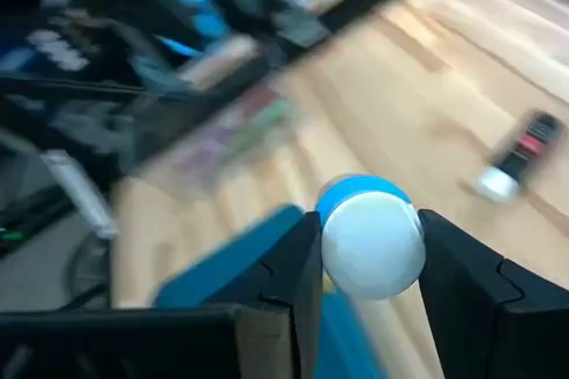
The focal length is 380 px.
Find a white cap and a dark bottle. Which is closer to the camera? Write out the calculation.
White cap: at (372, 244), depth ≈ 9.4 cm
Dark bottle: at (518, 154), depth ≈ 35.7 cm
Compare the depths: 9.4 < 35.7
Answer: white cap
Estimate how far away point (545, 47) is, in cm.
45.4
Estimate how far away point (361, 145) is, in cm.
48.1
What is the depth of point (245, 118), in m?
0.59
